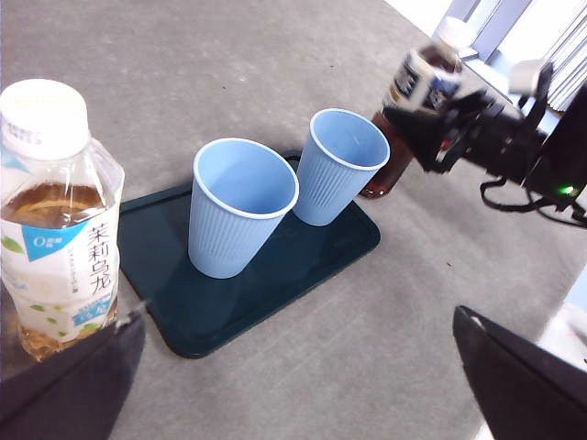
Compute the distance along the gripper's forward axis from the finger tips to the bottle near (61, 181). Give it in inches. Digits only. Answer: 2.6
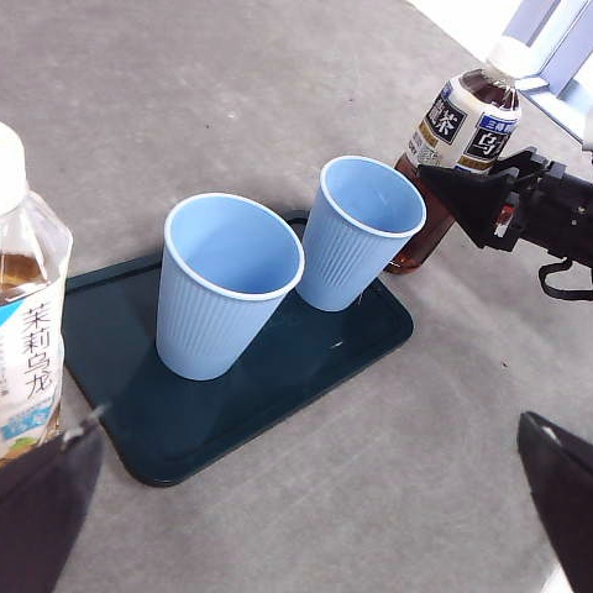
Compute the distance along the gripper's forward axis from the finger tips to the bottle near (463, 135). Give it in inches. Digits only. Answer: 12.9
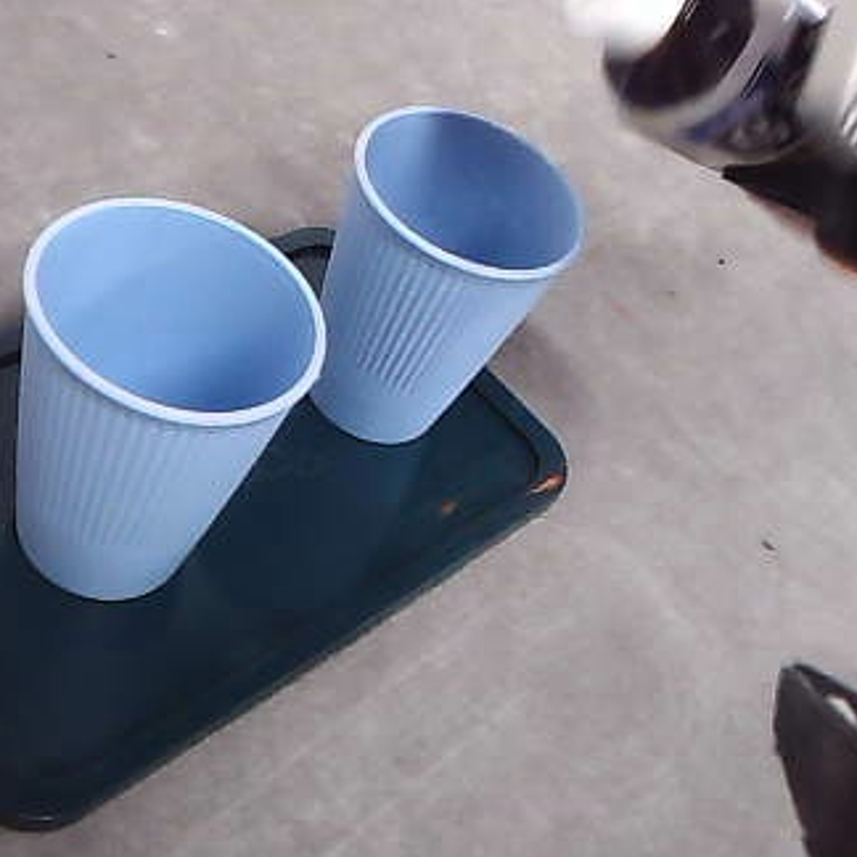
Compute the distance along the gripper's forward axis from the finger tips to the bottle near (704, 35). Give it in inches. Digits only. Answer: 8.4
